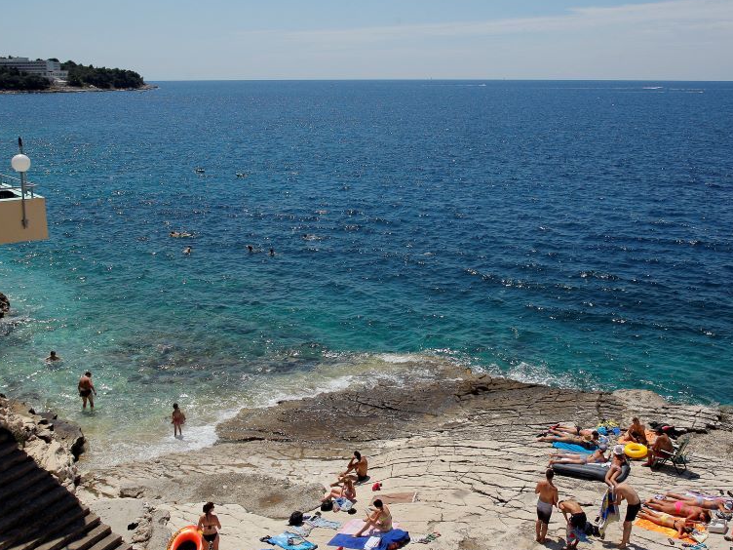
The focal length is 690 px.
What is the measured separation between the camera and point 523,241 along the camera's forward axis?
47760 mm

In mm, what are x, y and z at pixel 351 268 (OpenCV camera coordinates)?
(-911, -390, 42726)

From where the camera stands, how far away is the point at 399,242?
48508 mm

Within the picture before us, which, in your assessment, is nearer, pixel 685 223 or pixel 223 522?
pixel 223 522

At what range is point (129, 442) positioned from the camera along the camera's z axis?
78.4 ft

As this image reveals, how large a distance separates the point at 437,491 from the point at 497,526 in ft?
8.51

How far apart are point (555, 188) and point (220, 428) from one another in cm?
5002

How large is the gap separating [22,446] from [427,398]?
13.9m

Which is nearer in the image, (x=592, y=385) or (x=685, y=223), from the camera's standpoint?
(x=592, y=385)

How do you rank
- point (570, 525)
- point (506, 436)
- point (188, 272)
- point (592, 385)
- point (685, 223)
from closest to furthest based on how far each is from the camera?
point (570, 525) < point (506, 436) < point (592, 385) < point (188, 272) < point (685, 223)

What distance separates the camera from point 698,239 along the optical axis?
46327mm

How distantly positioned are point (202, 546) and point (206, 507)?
2.93ft

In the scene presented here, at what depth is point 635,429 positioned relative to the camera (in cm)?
2077

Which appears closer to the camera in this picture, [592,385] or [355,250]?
[592,385]

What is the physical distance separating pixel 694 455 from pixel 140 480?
54.4 ft

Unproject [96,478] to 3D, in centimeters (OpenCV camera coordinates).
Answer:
(-762, 575, 1990)

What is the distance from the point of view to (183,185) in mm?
70796

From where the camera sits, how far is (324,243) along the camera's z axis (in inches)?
1918

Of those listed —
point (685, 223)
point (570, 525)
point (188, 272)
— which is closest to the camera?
point (570, 525)

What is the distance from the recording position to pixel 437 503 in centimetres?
1798

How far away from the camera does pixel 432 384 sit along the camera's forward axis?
89.8 ft

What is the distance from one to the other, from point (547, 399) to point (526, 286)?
14026mm

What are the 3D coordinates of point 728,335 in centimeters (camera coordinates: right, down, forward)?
(1708, 287, 3127)
